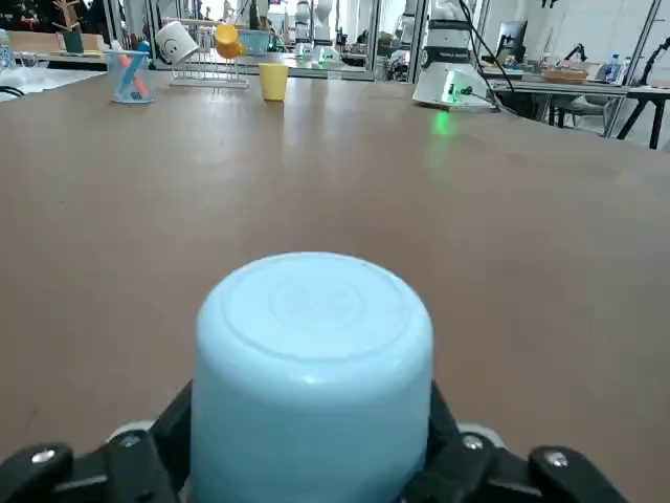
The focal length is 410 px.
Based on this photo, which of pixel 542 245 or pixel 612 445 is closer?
pixel 612 445

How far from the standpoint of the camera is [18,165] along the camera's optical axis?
0.44 meters

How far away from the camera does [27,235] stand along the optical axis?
0.970 ft

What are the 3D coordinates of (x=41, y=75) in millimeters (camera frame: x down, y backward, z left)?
(-531, -1179, 865)

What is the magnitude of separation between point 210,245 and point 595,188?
0.47 meters

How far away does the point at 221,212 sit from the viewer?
358 mm

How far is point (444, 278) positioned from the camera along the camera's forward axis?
0.912 feet

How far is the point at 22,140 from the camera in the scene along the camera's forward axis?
1.725 feet

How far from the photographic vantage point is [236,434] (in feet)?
0.29

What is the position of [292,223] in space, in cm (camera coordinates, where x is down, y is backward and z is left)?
(-2.8, -34.4, 3.7)

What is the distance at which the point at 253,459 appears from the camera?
88mm

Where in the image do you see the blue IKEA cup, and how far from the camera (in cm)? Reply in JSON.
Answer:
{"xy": [313, 345], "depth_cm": 8.8}

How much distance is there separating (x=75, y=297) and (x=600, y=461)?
0.885 ft

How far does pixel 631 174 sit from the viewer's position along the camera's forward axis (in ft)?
1.90

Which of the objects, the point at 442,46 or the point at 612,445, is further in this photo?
the point at 442,46

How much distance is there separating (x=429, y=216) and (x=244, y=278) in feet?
0.98

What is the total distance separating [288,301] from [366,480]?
0.145 ft
